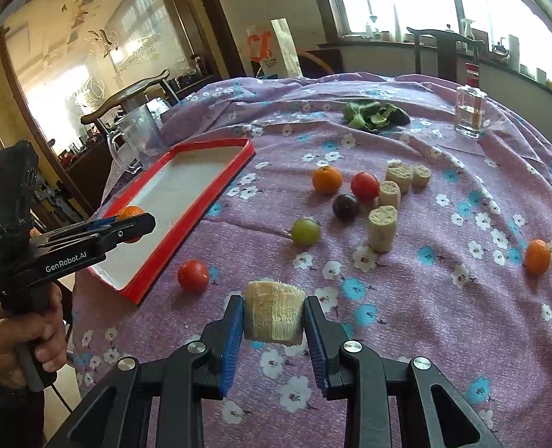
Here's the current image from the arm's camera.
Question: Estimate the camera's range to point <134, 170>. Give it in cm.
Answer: 44.3cm

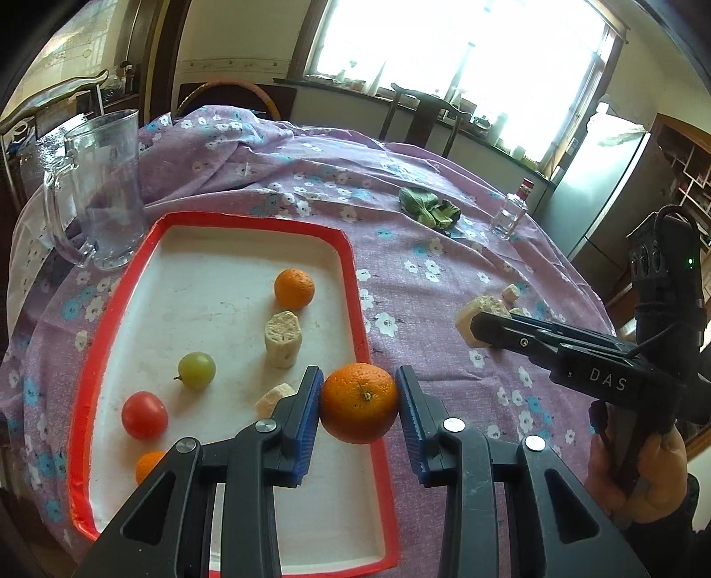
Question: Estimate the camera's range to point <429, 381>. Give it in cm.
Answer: 23.2cm

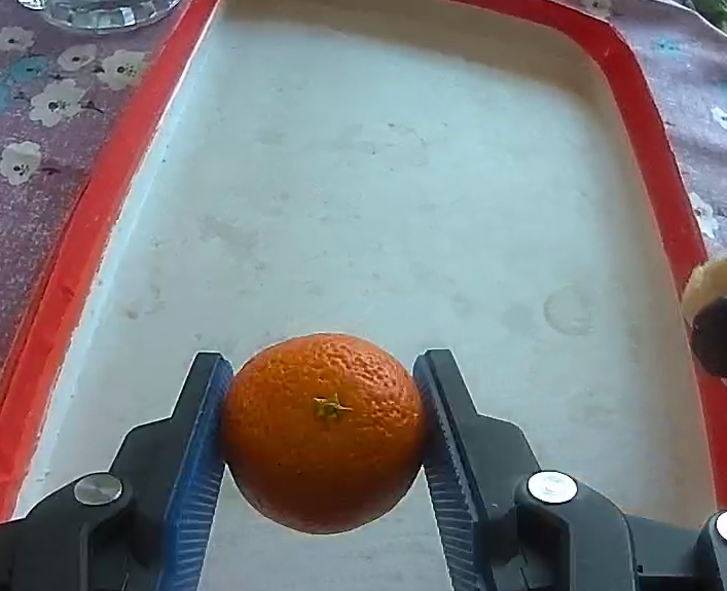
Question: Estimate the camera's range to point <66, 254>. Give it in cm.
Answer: 15.7cm

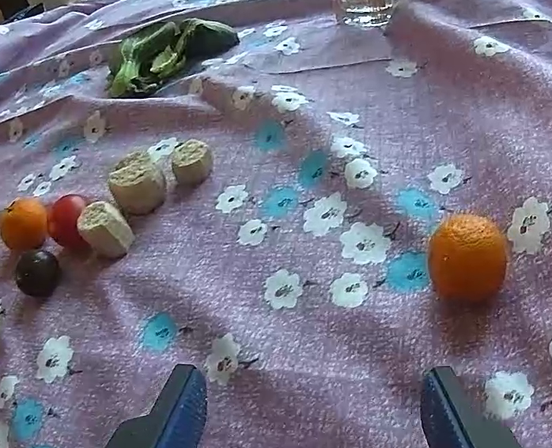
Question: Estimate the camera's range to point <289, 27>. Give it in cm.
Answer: 43.5cm

